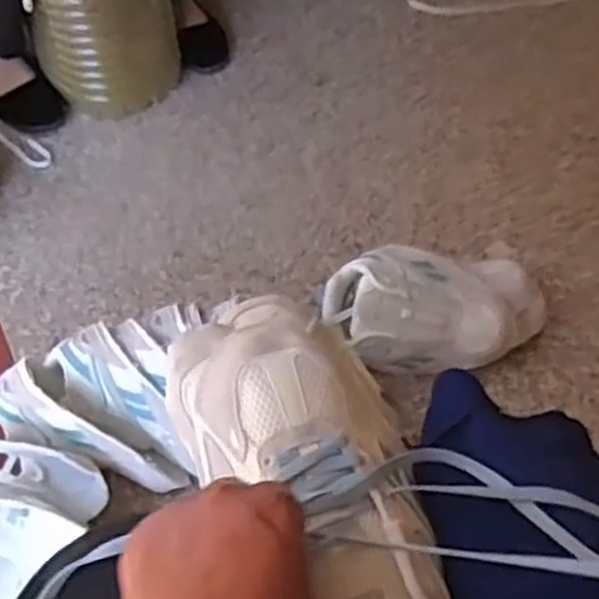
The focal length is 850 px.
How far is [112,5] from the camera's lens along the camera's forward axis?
116.7 centimetres

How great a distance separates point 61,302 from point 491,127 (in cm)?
65.1

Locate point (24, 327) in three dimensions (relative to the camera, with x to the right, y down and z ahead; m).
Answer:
(-0.338, 0.036, 1.072)

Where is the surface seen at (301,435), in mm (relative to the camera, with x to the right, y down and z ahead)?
(1, 74, 455)

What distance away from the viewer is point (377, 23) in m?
1.380

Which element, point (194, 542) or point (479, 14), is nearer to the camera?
point (194, 542)

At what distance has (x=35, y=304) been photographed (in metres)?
1.089

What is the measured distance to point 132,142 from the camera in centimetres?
124.9

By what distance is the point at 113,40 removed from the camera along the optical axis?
3.934ft

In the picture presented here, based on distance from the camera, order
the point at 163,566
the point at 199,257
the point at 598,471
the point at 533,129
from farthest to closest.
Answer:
1. the point at 533,129
2. the point at 199,257
3. the point at 598,471
4. the point at 163,566

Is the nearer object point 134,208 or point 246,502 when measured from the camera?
point 246,502

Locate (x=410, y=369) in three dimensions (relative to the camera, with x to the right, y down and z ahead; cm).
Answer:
(13.3, 8.4, 100.1)

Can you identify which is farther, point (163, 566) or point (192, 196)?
point (192, 196)

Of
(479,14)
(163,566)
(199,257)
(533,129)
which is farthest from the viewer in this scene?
(479,14)

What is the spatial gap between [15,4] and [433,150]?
1.905 ft

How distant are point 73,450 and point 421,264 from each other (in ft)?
1.422

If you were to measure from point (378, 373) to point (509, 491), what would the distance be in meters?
0.550

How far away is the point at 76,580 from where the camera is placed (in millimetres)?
453

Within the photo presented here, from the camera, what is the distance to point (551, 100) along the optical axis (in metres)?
1.309

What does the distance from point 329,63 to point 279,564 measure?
1.108m

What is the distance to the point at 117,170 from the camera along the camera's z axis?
1.216 m

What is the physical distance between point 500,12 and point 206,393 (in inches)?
45.71

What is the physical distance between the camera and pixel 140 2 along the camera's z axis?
1195mm
